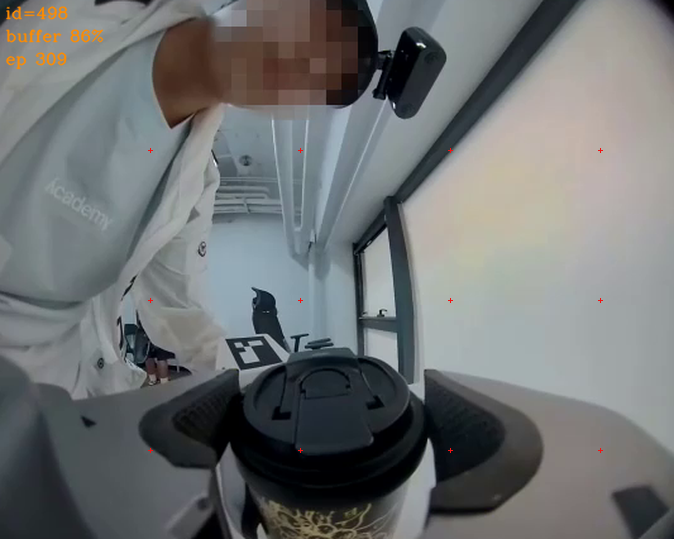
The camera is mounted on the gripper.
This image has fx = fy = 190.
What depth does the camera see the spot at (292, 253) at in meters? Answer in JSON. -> {"estimate_m": 3.06}
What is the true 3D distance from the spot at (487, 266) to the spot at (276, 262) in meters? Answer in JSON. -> {"estimate_m": 2.86}
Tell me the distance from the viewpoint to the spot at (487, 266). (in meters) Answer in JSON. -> {"estimate_m": 0.68}
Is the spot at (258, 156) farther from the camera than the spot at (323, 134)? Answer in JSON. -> {"estimate": true}
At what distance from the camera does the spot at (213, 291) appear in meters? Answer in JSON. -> {"estimate_m": 2.72}
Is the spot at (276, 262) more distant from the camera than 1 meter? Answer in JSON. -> {"estimate": true}
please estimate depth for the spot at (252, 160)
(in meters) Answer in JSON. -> {"estimate_m": 2.30}
